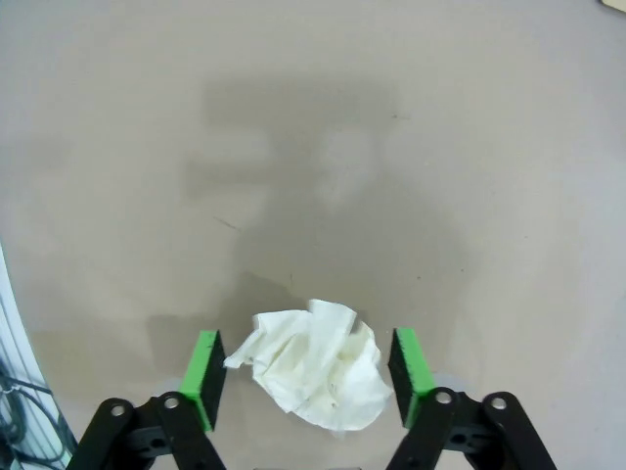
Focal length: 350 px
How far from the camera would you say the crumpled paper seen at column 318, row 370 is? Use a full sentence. The estimated depth of the crumpled paper seen at column 318, row 370 from the camera is 0.13 metres.
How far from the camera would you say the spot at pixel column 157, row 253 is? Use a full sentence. The estimated depth of the spot at pixel column 157, row 253 from the camera is 0.14 metres.
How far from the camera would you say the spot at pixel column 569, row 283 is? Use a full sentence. The estimated depth of the spot at pixel column 569, row 283 from the camera is 0.16 metres.
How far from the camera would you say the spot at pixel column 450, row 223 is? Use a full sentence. The estimated depth of the spot at pixel column 450, row 223 from the camera is 0.15 metres.
